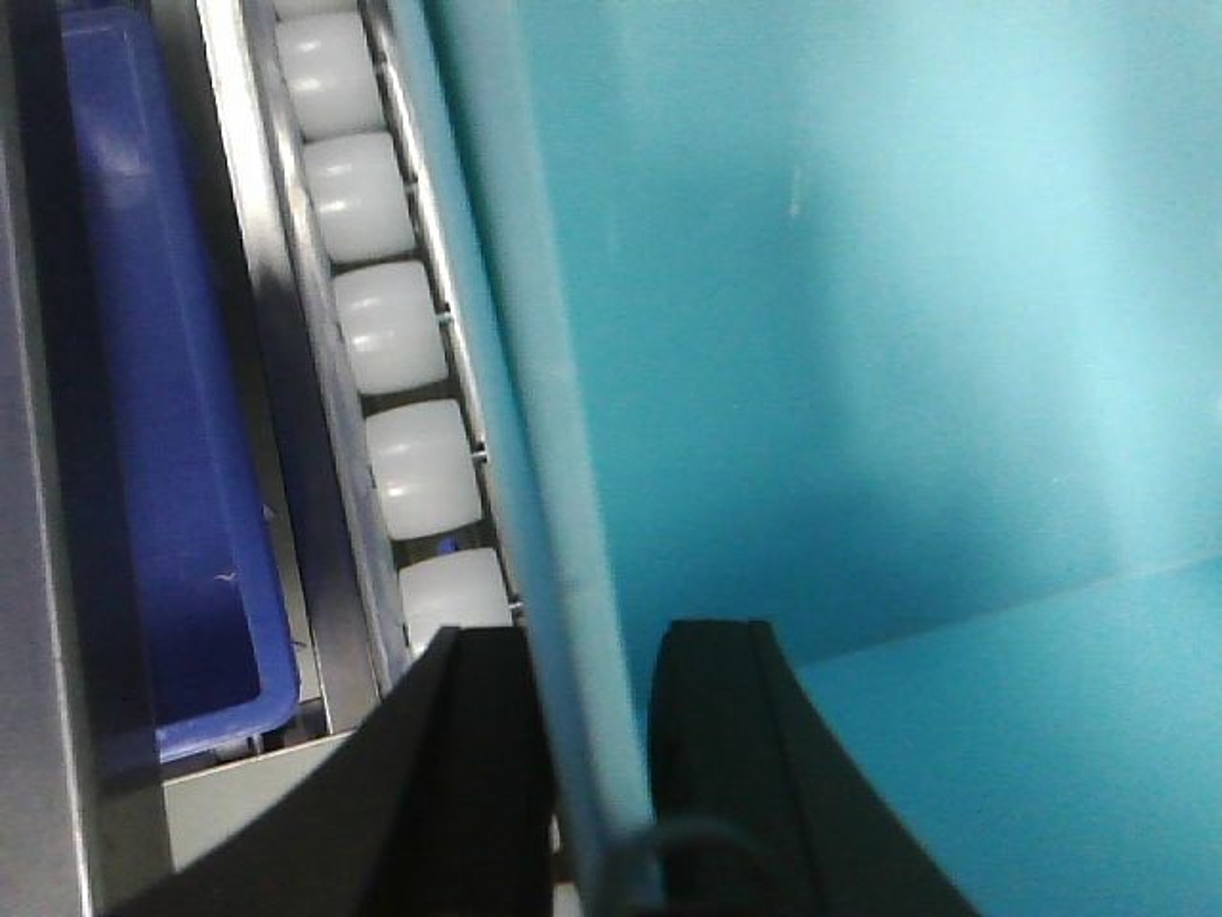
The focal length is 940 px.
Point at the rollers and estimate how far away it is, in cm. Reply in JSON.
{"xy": [394, 325], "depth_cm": 24.5}
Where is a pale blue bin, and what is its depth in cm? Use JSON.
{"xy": [860, 346], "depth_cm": 20.9}
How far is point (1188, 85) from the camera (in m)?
0.213
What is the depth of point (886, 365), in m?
0.208
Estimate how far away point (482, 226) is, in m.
0.098
